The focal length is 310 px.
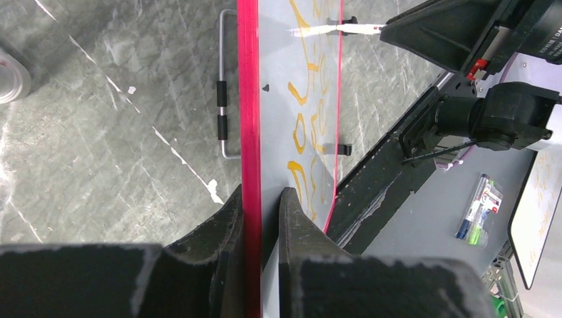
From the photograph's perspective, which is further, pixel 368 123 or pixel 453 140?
pixel 453 140

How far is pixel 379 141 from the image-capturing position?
46.3 centimetres

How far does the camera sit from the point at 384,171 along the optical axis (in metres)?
0.473

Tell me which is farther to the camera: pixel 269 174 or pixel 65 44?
pixel 65 44

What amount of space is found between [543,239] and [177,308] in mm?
1102

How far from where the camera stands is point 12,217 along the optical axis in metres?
0.255

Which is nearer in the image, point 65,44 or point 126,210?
point 65,44

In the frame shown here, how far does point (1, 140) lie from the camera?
0.242 metres

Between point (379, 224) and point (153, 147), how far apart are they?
0.359 meters

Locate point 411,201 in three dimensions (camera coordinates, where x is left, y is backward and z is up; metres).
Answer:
(-0.221, -0.523, -0.072)

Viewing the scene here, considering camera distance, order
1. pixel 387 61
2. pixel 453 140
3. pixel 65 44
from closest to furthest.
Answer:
pixel 65 44
pixel 387 61
pixel 453 140

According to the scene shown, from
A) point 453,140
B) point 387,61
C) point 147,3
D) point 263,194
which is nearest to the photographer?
point 263,194

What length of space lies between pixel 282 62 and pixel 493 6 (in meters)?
0.203

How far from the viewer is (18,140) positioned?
24.7 cm

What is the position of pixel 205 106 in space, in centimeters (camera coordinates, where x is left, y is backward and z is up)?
(7.9, -31.9, 5.4)

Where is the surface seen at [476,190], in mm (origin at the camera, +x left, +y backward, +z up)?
(-401, -627, -64)

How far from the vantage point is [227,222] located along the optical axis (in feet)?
0.317

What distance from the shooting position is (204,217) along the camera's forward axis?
34.2 cm

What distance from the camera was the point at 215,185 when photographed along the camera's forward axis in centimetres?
34.1

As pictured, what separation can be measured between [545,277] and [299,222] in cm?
183.2

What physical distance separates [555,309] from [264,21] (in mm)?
1959

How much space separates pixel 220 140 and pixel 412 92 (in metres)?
0.320

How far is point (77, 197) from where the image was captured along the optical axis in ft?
0.904
